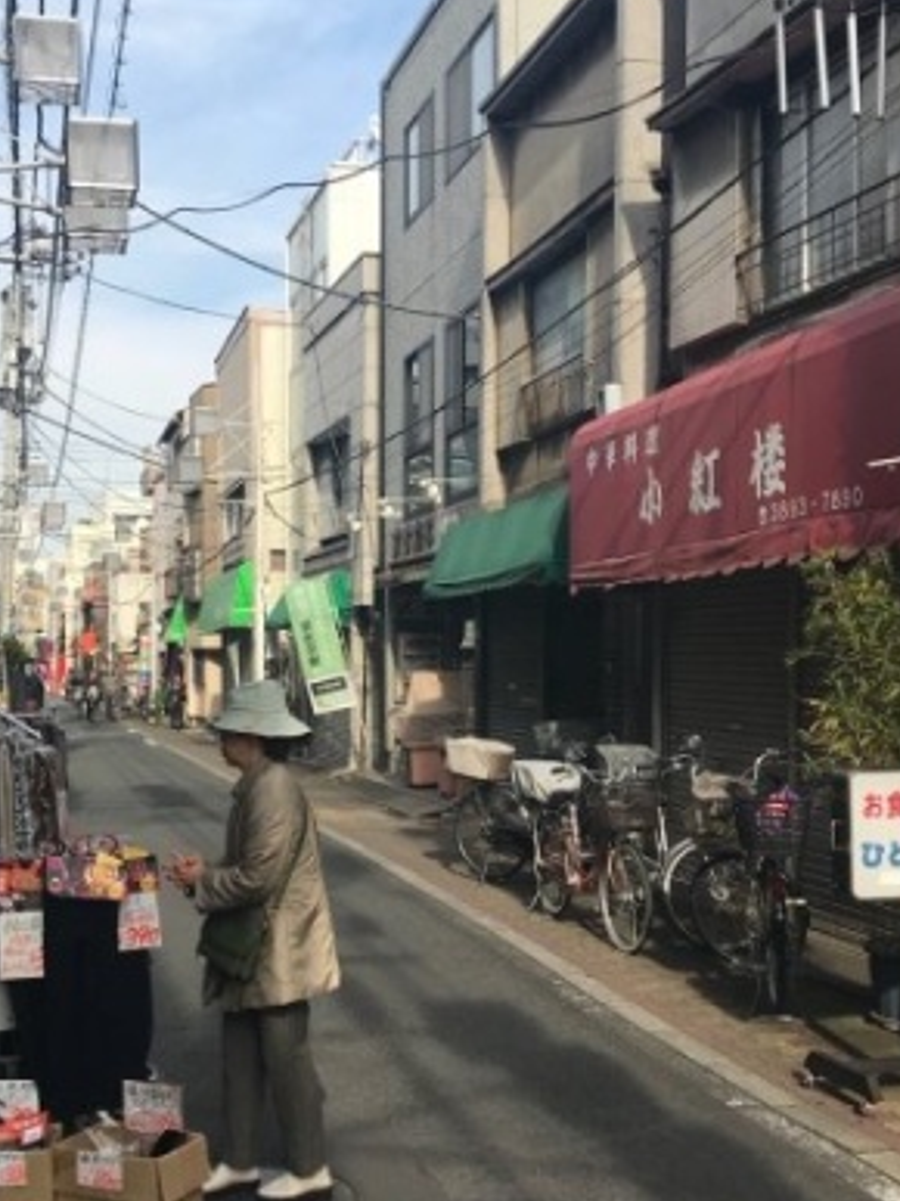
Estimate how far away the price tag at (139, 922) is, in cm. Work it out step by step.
Edge pixels: (140, 892), (140, 953)
Actual span ~ 22.2 cm
Span in the image = 953 - 892 = 61 px
Focal length ~ 1560 px
Distance = focal length * actual span / span in the image = 1560 * 22.2 / 61 = 567.7 cm
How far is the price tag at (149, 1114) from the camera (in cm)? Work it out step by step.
Edge pixels: (121, 1110), (183, 1110)
Actual span ~ 21.1 cm
Span in the image = 183 - 121 = 62 px
Distance = focal length * actual span / span in the image = 1560 * 21.1 / 62 = 530.9 cm
